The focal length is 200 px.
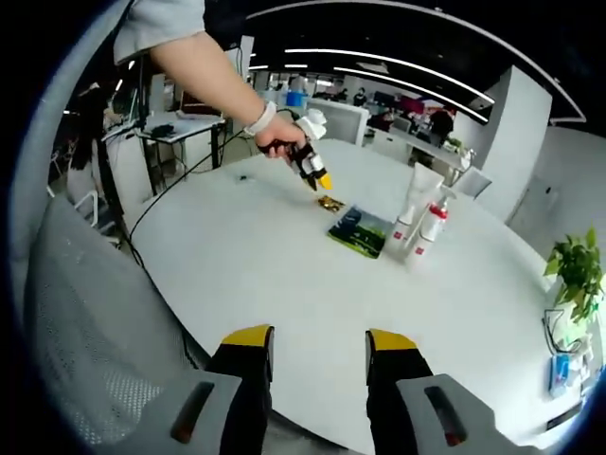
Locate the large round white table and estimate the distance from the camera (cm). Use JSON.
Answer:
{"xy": [284, 275], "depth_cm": 31.3}

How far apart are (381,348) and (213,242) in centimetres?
33.8

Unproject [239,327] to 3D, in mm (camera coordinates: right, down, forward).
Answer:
(-102, 119, 232)

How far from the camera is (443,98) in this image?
139.22 inches

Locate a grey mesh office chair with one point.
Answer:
(76, 322)

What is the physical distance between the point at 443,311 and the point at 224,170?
68.8 centimetres

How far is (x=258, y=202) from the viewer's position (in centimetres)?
45.4

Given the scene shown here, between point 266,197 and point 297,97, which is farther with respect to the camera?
point 297,97

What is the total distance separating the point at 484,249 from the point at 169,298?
834 millimetres

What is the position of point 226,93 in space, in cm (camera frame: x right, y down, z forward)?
(-14.7, -23.8, 24.3)

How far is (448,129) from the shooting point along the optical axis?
116.22 inches

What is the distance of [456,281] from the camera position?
36.5cm

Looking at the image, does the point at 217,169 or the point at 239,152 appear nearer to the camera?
the point at 217,169

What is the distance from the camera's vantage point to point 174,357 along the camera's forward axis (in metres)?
0.174

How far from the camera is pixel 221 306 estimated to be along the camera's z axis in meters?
0.248

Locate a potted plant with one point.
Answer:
[571, 265]

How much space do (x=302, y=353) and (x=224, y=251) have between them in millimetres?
214

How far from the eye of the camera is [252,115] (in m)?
0.303

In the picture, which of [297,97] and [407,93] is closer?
[297,97]

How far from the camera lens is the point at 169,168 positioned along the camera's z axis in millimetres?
1906
